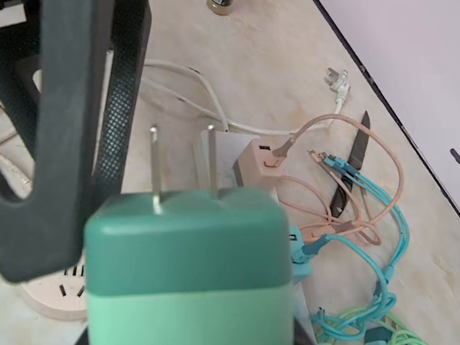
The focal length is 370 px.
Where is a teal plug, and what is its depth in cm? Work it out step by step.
Location: (187, 256)
Edge pixels: (86, 296), (289, 288)
Size in pixels = sqrt((289 - 86)^2 + (296 - 288)^2) = 203 px
Real size ≈ 4.0 cm
Depth = focal length * real size / size in pixels = 370 * 4.0 / 203 = 7.3 cm
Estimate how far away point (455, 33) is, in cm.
55.9
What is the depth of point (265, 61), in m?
0.575
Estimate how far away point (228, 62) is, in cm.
54.1
